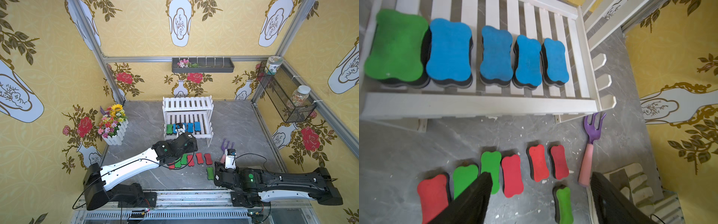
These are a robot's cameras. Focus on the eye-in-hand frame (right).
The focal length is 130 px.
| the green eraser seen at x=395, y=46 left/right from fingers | 13.4 centimeters left |
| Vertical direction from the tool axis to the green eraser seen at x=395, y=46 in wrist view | Up |
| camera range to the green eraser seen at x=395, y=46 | 11.7 centimeters |
